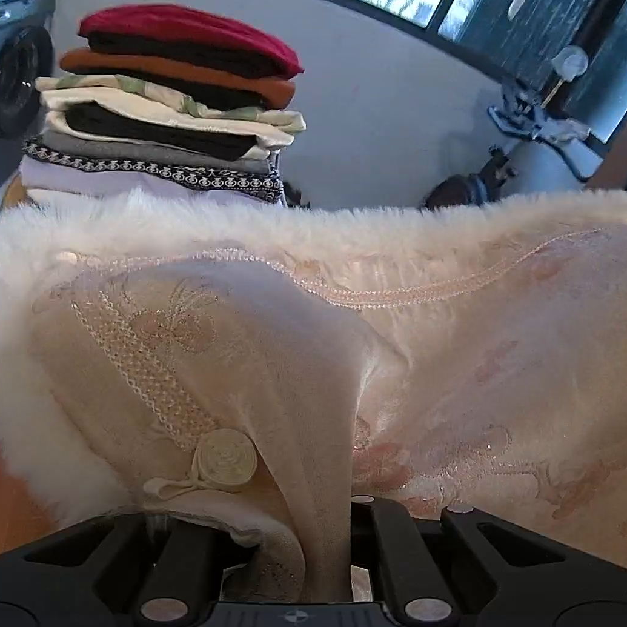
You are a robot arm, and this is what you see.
If the round knot button at (226, 458) were picked up and set down at the washing machine at (8, 37), it would have traveled across the image to the left.
toward the round knot button at (226, 458), the camera-relative depth direction for the washing machine at (8, 37): closer
In image terms, the vertical direction the round knot button at (226, 458) must move to reach the washing machine at (8, 37) is up.
